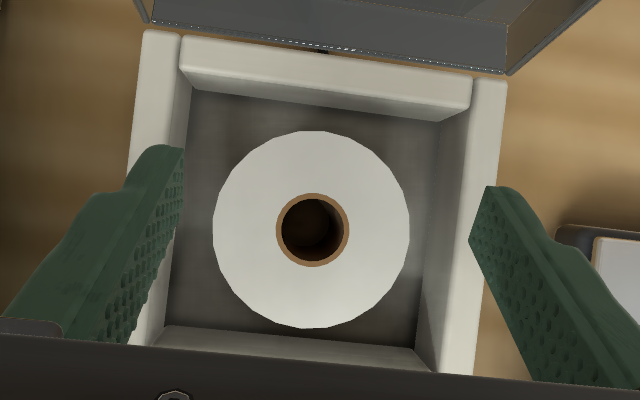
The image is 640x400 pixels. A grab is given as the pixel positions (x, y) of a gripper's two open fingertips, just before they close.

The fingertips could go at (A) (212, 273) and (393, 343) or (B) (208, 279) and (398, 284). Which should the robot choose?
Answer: B

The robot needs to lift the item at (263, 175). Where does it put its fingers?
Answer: [[226, 159], [410, 226]]

